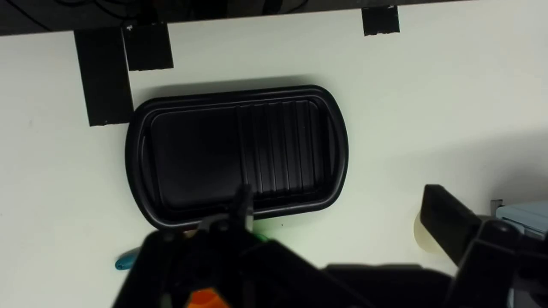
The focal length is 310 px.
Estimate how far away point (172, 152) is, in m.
0.374
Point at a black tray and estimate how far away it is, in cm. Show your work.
Pixel: (261, 138)
Edges: (126, 167), (347, 148)
Apparent size = √((347 - 126)² + (167 - 148)²) = 222 px
True size ≈ 26.3 cm
Depth = focal length × true size / apparent size = 310 × 26.3 / 222 = 36.7 cm
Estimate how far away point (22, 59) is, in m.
0.337
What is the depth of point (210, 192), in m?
0.388
